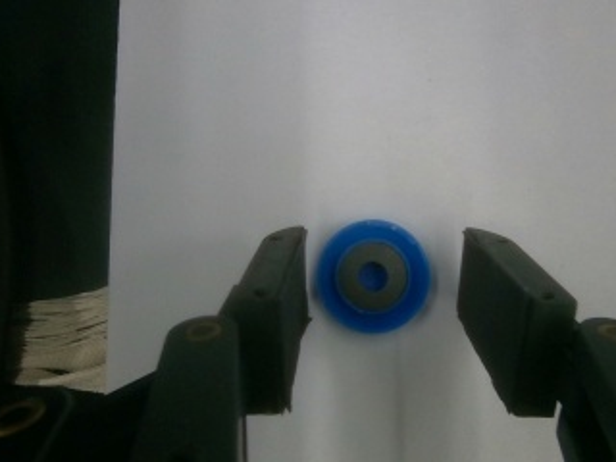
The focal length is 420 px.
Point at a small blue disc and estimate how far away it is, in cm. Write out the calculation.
Pixel: (372, 274)
Endpoints: (333, 236), (413, 317)
Apparent size = sqrt((413 - 333)^2 + (317 - 236)^2) = 114 px
Physical size: about 3.0 cm
Distance = focal length * physical size / apparent size = 420 * 3.0 / 114 = 11.1 cm
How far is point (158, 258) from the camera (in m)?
0.117
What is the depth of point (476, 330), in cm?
8.6
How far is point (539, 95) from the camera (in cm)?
11.9
